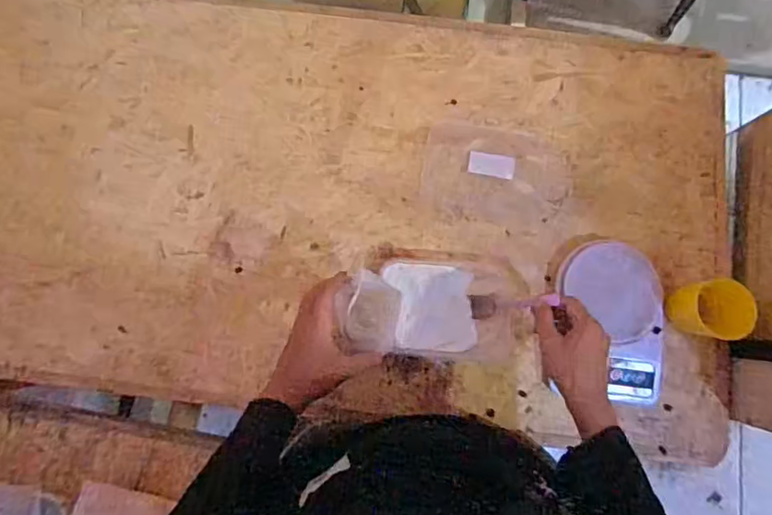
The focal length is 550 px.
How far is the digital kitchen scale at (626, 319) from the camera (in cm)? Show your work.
Edge pixels: (588, 244), (657, 400)
Actual span ≈ 22.2 cm
Span in the image = √((657 − 588)² + (400 − 244)²) = 171 px
Distance from the camera = focal length × actual span / span in the image = 550 × 22.2 / 171 = 71.4 cm
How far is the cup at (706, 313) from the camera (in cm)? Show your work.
Edge pixels: (665, 309), (758, 309)
Actual span ≈ 11.7 cm
Span in the image = 758 − 665 = 93 px
Distance from the camera = focal length × actual span / span in the image = 550 × 11.7 / 93 = 69.2 cm
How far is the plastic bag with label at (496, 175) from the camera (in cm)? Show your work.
Edge pixels: (424, 163), (570, 188)
Actual span ≈ 21.1 cm
Span in the image = √((570 − 424)² + (188 − 163)²) = 148 px
Distance from the camera = focal length × actual span / span in the image = 550 × 21.1 / 148 = 78.4 cm
